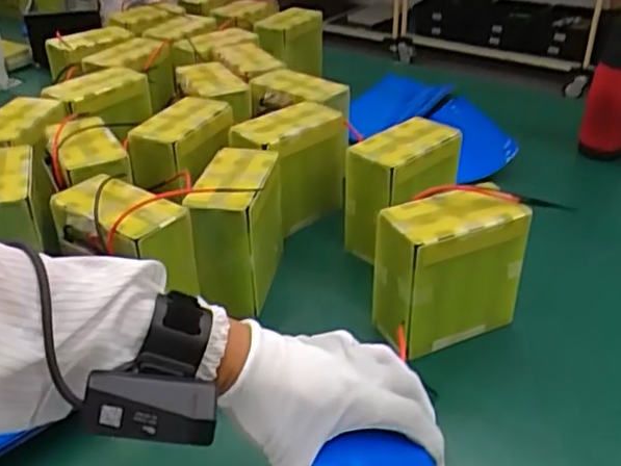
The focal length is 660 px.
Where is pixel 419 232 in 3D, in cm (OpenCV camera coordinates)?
(10.4, -0.1, 62.1)

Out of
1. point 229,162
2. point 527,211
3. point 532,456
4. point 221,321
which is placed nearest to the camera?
point 221,321

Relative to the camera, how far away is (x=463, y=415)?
60.4 cm

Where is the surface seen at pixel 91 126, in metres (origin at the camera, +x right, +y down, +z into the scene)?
(-0.274, -0.133, 0.818)

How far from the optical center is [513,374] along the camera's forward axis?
25.16 inches

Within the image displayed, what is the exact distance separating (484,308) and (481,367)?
0.065 metres

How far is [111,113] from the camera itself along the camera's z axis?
958mm

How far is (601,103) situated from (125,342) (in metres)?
0.905

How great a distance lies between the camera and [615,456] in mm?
563

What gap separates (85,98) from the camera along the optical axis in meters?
0.938

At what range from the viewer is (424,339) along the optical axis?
0.677 m

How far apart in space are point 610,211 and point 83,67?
0.866 m

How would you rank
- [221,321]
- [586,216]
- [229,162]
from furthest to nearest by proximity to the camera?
[586,216], [229,162], [221,321]

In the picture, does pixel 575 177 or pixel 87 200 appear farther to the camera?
pixel 575 177

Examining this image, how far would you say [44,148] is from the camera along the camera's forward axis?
0.815m

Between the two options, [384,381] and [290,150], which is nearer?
[384,381]

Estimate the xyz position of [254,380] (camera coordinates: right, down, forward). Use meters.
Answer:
(-0.033, 0.088, 0.390)

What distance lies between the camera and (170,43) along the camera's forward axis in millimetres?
1162

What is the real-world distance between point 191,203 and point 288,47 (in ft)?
2.253

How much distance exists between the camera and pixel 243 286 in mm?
709

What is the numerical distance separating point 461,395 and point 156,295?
1.155 feet

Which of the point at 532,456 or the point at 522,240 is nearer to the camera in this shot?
the point at 532,456

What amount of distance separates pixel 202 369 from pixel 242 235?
12.10 inches
